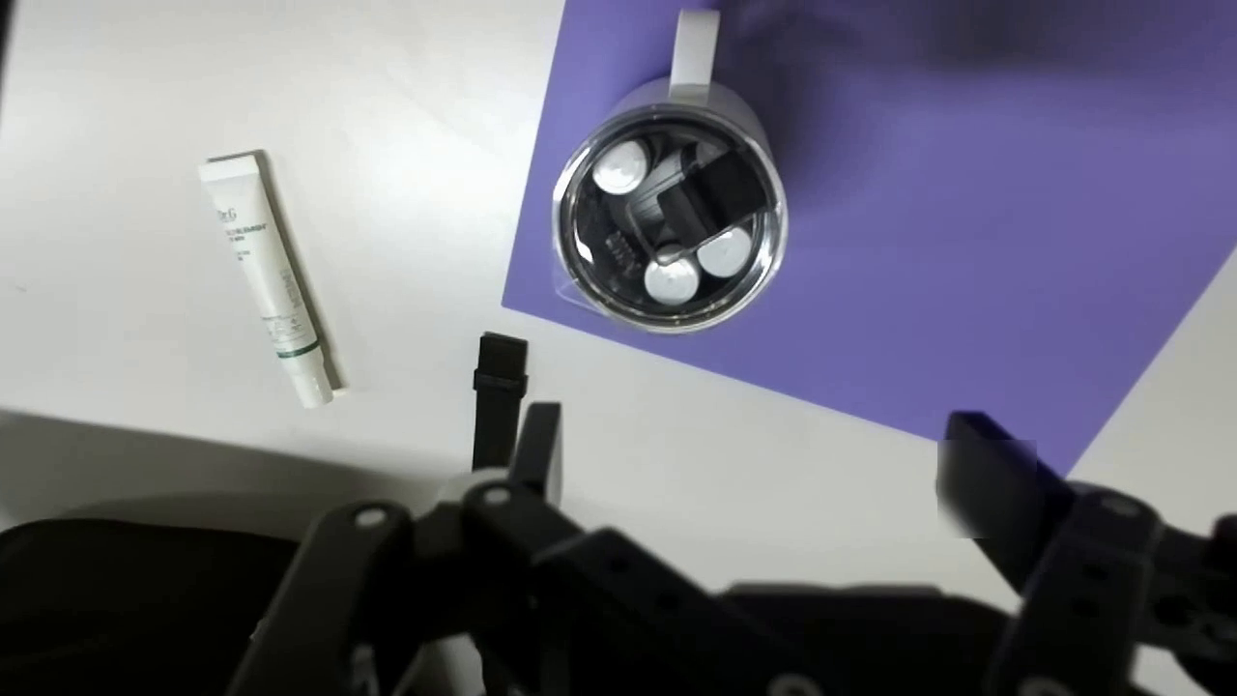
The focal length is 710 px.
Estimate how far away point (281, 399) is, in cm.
44.3
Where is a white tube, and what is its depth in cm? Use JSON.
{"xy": [267, 281], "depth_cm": 38.5}
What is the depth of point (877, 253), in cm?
35.1
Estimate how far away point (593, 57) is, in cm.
32.6
